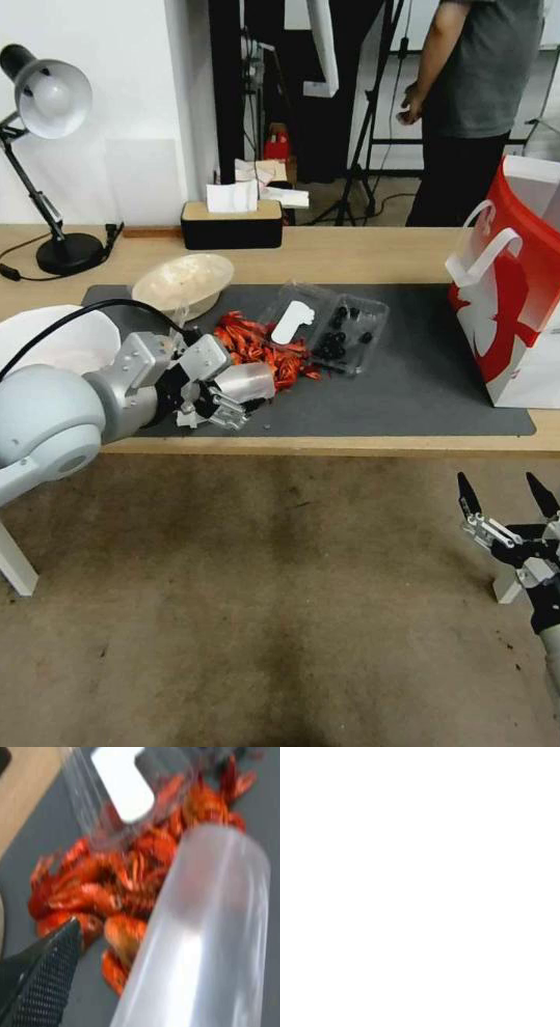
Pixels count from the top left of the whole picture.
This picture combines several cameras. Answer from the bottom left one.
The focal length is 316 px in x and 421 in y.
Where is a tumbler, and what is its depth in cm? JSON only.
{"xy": [196, 965], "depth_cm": 13.5}
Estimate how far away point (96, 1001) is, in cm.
23.8
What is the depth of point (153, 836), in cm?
25.2
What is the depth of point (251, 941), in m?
0.15
